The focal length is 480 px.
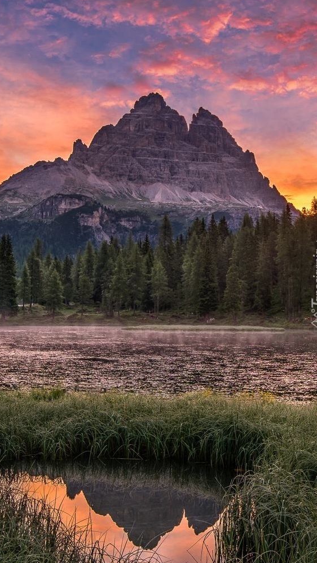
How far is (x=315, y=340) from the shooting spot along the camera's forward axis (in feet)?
180

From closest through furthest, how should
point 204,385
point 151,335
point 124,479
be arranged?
point 124,479 < point 204,385 < point 151,335

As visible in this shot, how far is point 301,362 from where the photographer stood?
106ft

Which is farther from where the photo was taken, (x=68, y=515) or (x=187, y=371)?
(x=187, y=371)

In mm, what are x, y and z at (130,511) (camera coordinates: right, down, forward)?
(-558, 4526, 9293)

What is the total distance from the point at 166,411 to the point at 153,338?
42.4 m

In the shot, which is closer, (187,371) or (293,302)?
(187,371)

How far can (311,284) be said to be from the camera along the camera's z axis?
77173mm

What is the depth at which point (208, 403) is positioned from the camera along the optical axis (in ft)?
46.9

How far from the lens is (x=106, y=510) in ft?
30.7

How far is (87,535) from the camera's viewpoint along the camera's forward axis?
8032 millimetres

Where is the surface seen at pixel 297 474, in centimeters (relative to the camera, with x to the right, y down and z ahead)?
(259, 360, 887)

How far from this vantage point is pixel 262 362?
32536 mm

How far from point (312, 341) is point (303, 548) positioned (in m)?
49.0

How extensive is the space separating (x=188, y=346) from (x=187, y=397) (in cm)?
3003

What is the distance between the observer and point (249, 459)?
11.6 m

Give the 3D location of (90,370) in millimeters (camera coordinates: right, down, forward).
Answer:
(-3896, 5127, 27264)

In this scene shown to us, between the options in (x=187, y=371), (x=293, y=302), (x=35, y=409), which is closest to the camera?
(x=35, y=409)

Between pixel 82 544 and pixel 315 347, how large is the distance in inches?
1602

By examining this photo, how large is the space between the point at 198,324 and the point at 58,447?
68.2 m

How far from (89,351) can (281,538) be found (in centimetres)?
3312

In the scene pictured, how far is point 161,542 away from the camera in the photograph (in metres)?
8.07

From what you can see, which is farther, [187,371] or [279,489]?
[187,371]
